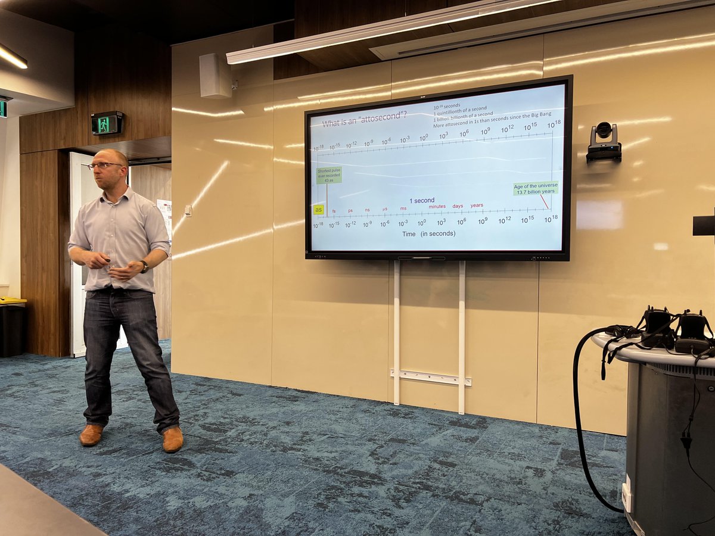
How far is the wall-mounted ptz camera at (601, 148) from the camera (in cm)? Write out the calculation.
Opposite edges: (603, 121), (603, 160)
Actual size ≈ 22.4 cm
Size in pixels = 160 - 121 = 39 px
Focal length ≈ 500 px
Depth = focal length · actual size / size in pixels = 500 · 22.4 / 39 = 287.2 cm
